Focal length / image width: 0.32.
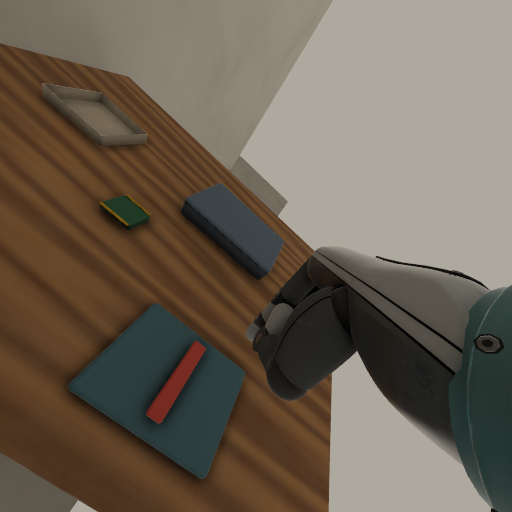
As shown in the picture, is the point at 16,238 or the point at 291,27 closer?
the point at 16,238

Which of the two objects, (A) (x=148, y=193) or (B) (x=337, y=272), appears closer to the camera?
(B) (x=337, y=272)

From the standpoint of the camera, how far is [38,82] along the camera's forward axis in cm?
39.0

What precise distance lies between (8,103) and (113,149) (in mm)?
148

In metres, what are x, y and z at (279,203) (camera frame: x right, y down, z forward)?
(0.348, -0.777, 2.793)

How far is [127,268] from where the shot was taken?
0.954 ft

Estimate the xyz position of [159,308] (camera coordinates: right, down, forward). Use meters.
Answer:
(-0.141, 0.076, 0.275)

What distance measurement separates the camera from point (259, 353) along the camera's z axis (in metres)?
0.118

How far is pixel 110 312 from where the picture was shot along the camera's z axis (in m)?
0.248

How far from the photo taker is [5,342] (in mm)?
186

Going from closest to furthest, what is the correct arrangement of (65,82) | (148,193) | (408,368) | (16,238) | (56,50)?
1. (408,368)
2. (16,238)
3. (148,193)
4. (65,82)
5. (56,50)

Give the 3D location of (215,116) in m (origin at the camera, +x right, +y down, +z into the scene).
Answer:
(-0.284, -0.978, 1.322)

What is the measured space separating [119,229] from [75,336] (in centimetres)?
17.2

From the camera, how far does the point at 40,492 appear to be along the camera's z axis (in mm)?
555

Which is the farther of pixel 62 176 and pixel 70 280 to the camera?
pixel 62 176

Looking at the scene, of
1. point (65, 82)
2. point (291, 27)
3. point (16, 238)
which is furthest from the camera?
point (291, 27)

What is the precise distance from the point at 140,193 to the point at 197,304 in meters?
0.258

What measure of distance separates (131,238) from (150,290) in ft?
0.330

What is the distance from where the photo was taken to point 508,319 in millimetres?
37

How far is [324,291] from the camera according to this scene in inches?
3.34

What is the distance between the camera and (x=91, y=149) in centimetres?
37.5

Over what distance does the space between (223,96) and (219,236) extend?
1.299 metres

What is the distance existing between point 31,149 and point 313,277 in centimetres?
47.9
